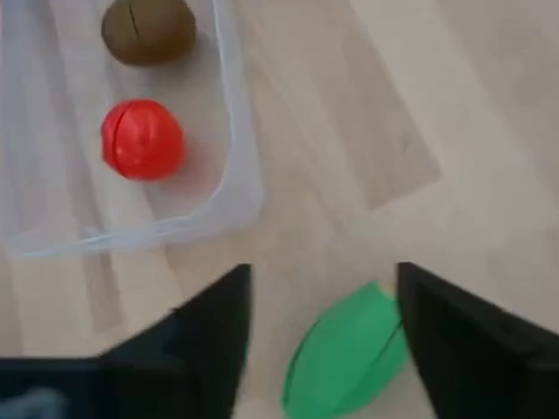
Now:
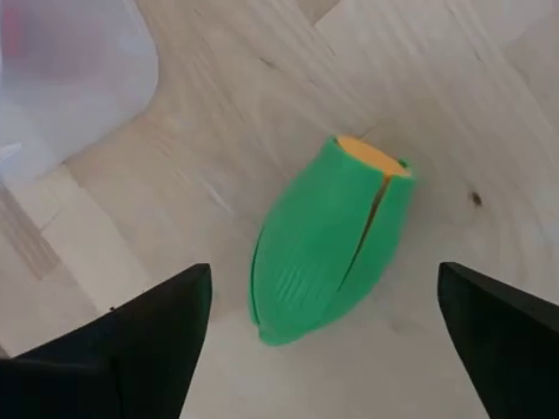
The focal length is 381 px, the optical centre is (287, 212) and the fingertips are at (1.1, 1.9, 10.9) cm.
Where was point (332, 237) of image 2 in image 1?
[362, 344]
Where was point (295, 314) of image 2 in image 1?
[321, 398]
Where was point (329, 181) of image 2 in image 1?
[367, 306]
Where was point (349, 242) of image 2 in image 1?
[372, 350]
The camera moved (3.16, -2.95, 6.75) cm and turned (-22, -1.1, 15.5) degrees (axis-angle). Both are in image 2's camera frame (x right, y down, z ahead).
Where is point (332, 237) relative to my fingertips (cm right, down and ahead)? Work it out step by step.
In image 1: (362, 344)
Lens distortion: small
Without the rotation = (362, 344) rotated by (22, 1.1, -15.5) degrees = (378, 170)
Parallax in y = 170 - 237 = -67 px
Pixels from centre = 170 - 212 = -42 px
Depth = (focal length * move down - pixels from centre * move ahead) / parallax = (381 * (-2.95) - (-42) * 6.75) / (-67) = (-1123.95 - (-283.5)) / (-67) = -840.45 / (-67) = 12.5 cm
Right of the camera = (x - centre x) * depth / focal length = (332 - 287) * 12.5 / 381 = 1.5 cm
Down from the camera = (y - centre y) * depth / focal length = (237 - 212) * 12.5 / 381 = 0.8 cm
Offset = (right, down, depth) - fingertips = (1.5, 0.8, 12.5) - (1.1, 1.9, 10.9) = (0.4, -1.1, 1.6) cm
Between the fingers? no
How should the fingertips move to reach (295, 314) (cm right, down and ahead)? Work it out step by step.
In image 1: (321, 398)
Lens distortion: small
Without the rotation = (321, 398) rotated by (22, 1.1, -15.5) degrees = (350, 226)
Parallax in y = 226 - 314 = -88 px
Pixels from centre = 226 - 212 = 14 px
Depth = (focal length * move down - pixels from centre * move ahead) / parallax = (381 * (-2.95) - 14 * 6.75) / (-88) = (-1123.95 - 94.5) / (-88) = -1218.45 / (-88) = 13.8 cm
Right of the camera = (x - centre x) * depth / focal length = (295 - 287) * 13.8 / 381 = 0.3 cm
Down from the camera = (y - centre y) * depth / focal length = (314 - 212) * 13.8 / 381 = 3.7 cm
Offset = (right, down, depth) - fingertips = (0.3, 3.7, 13.8) - (1.1, 1.9, 10.9) = (-0.8, 1.8, 2.9) cm
Between the fingers? no
